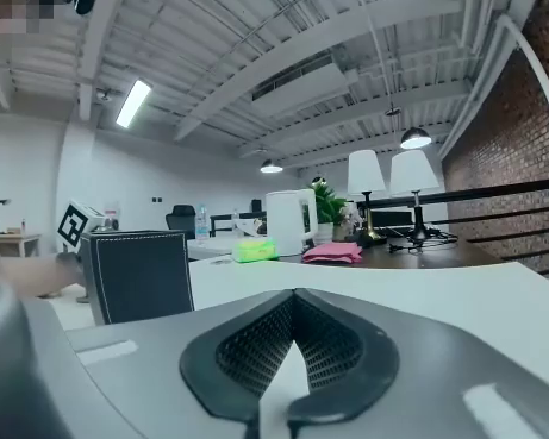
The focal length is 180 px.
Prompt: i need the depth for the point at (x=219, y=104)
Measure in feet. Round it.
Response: around 8 ft

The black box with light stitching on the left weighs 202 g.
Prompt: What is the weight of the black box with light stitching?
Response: The black box weighs 202 g.

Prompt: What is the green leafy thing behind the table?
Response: A plant

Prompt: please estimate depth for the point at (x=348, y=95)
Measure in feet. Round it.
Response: around 9 ft

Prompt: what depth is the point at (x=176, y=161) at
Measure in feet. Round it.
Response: around 12 ft

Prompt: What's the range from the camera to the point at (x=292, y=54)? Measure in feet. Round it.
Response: around 5 ft

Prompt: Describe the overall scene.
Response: This is a large indoor room with a white ceiling, exposed beams and a brick wall on the right. A gripper is in the foreground over a white table, with a black box on the left. Two lamps with white shades and various other items stand farther back.

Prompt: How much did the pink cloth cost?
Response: Can't tell from the photo.

